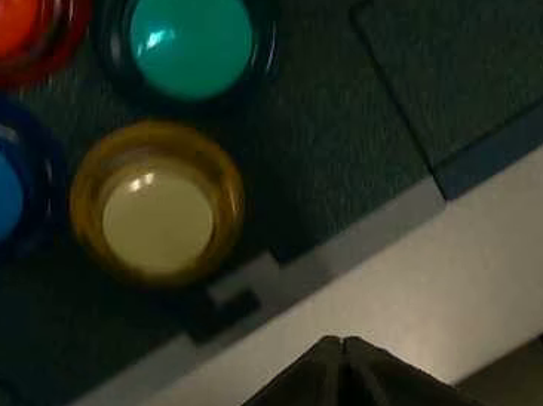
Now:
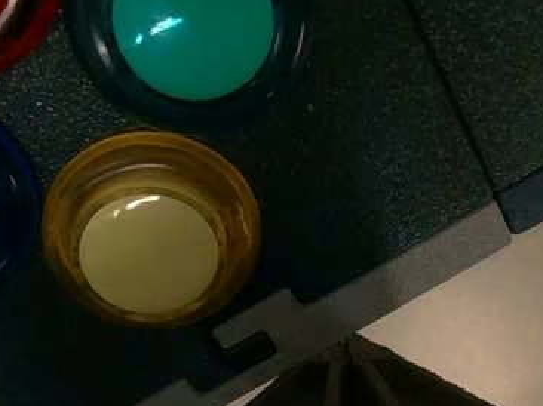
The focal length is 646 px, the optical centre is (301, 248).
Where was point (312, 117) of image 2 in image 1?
moved
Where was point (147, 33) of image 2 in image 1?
moved
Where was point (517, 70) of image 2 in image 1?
moved
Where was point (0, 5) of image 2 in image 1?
moved
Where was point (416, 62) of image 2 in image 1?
moved
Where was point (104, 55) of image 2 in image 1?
moved
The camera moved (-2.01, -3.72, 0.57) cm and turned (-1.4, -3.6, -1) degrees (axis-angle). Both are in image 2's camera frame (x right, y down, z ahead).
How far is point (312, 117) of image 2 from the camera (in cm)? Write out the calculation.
In image 1: it moved, so can't triangulate
Depth ≈ 9.9 cm
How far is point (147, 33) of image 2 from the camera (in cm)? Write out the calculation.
In image 1: it moved, so can't triangulate
Depth ≈ 8.3 cm
